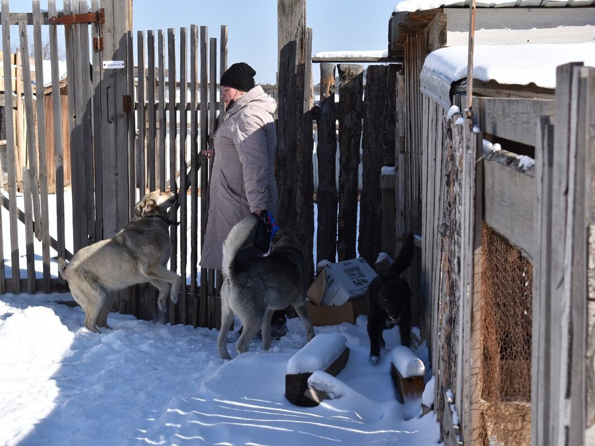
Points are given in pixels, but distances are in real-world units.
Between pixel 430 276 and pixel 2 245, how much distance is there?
488cm

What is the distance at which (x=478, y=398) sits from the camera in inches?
90.6

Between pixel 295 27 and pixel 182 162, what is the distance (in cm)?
182

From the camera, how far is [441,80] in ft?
10.2

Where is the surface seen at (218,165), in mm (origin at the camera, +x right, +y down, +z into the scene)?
(-761, -549, 5384)

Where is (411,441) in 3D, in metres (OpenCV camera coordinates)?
(0.63, 1.21, 3.10)

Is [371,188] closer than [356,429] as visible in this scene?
No

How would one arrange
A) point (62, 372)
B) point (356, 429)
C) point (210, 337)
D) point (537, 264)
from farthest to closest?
1. point (210, 337)
2. point (62, 372)
3. point (356, 429)
4. point (537, 264)

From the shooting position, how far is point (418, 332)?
489 cm

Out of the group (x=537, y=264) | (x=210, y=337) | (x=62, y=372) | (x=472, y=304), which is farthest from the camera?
(x=210, y=337)

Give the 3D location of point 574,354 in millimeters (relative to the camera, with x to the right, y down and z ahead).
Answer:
(630, 298, 1263)

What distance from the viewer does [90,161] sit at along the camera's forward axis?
6124mm

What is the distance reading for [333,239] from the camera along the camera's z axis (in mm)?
6289

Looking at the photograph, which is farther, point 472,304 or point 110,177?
point 110,177

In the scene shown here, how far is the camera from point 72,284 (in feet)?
18.6

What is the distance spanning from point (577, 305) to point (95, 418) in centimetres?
326

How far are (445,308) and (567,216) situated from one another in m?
1.66

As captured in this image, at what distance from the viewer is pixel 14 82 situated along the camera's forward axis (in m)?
13.6

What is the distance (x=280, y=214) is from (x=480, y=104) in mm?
3905

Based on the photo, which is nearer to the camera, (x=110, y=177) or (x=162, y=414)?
(x=162, y=414)

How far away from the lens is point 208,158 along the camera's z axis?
5835 millimetres

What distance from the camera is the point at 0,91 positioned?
14519 mm

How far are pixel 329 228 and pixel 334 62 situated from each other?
6.05ft
